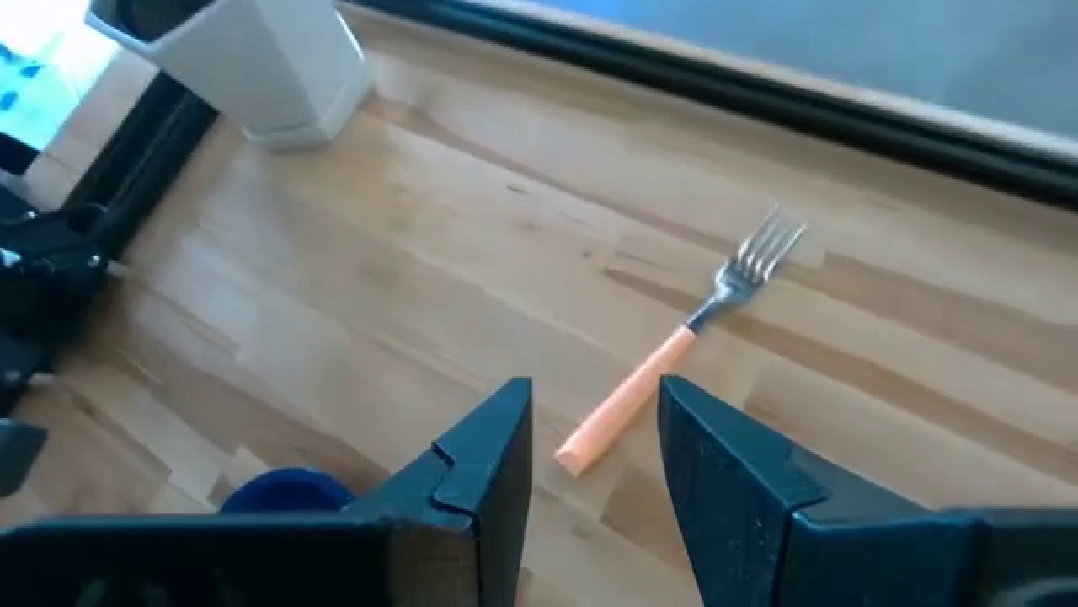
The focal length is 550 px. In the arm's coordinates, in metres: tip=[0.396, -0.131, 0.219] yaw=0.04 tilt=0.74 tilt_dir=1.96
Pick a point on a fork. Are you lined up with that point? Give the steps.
Fork: pixel (683, 344)
Going straight down, the gripper lands at: (685, 461)
Error right in the picture ~ 0.005 m
Error up in the picture ~ 0.067 m
Picture right, in the arm's axes = (cos(yaw), sin(yaw)) = (cos(0.04), sin(0.04)) = (0.999, 0.040)
Picture up, in the arm's axes = (-sin(yaw), cos(yaw)) = (-0.040, 0.999)
Move = error right * picture right + error up * picture up = 0.005 * (0.999, 0.040) + 0.067 * (-0.040, 0.999) = (0.002, 0.067) m
Target = tip + move = (0.396, -0.131) + (0.002, 0.067) = (0.398, -0.064) m
Distance to move = sqrt(0.002**2 + 0.067**2) = 0.067 m
Lined up (within 0.02 m)? 0.067 >= 0.02, so no
